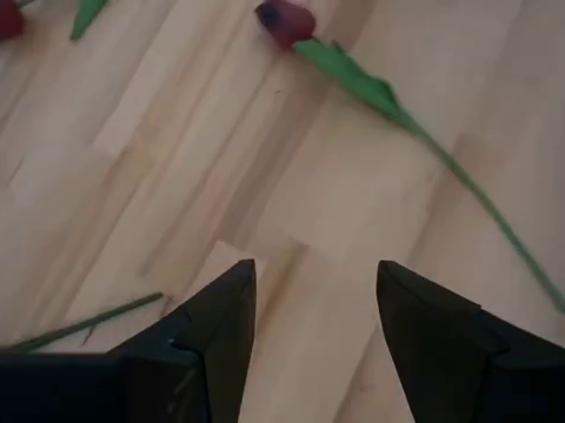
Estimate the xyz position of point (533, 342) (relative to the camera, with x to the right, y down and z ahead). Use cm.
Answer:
(4.1, 2.2, 6.1)

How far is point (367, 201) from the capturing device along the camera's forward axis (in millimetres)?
294

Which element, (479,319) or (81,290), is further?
(81,290)

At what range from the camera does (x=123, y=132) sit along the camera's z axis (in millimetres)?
294

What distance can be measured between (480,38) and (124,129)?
0.30m

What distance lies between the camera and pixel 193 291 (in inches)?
11.00

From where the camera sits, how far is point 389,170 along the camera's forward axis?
29.8 centimetres

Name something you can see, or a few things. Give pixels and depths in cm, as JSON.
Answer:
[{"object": "leaf", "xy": [356, 78], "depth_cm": 29.9}]

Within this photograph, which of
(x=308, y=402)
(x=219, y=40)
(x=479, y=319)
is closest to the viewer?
(x=479, y=319)

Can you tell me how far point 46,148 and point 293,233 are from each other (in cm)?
19.8

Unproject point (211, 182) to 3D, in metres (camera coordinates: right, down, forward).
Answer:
(-0.054, -0.022, 0.291)

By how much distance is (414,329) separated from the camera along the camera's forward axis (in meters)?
0.08

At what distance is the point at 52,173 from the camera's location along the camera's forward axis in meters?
0.29

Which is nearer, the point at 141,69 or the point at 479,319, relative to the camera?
the point at 479,319

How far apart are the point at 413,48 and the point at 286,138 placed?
0.433ft

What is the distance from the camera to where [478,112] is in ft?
1.01

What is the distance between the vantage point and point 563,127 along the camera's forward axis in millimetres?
309

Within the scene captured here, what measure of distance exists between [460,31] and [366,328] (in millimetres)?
257
